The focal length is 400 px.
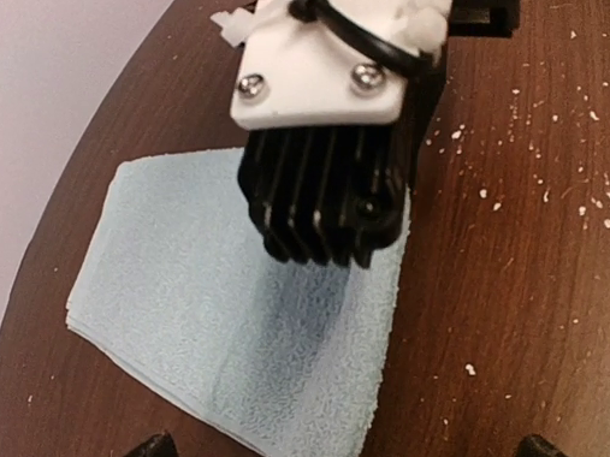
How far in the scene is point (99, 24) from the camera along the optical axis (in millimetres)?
507

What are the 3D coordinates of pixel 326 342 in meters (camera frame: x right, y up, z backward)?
(0.010, -0.053, -0.182)

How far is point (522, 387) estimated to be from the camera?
0.134 m

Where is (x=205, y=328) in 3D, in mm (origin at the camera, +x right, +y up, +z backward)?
(-59, -58, -226)

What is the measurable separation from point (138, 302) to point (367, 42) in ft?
0.820

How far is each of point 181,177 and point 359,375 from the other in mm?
206

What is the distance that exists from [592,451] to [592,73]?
0.625 feet

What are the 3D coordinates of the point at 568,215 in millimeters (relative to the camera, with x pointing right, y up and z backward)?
(116, 7, -153)

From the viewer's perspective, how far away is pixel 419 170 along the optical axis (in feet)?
0.669

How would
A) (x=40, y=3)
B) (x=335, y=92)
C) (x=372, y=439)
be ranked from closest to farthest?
(x=335, y=92)
(x=372, y=439)
(x=40, y=3)

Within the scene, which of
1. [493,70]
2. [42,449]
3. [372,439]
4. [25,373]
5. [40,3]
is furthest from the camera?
[40,3]

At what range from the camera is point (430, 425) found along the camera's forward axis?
14.6cm

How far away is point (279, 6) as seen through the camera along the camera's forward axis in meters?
0.093

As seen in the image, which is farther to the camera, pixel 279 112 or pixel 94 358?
pixel 94 358

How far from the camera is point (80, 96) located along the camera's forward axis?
506 mm

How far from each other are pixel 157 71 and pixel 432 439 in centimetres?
49.0

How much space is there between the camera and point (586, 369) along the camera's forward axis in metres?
0.123

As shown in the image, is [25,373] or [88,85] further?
[88,85]

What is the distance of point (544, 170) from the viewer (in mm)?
167

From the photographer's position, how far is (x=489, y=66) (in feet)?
0.692

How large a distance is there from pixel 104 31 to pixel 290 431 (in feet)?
1.974

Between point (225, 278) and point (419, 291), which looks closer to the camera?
point (419, 291)
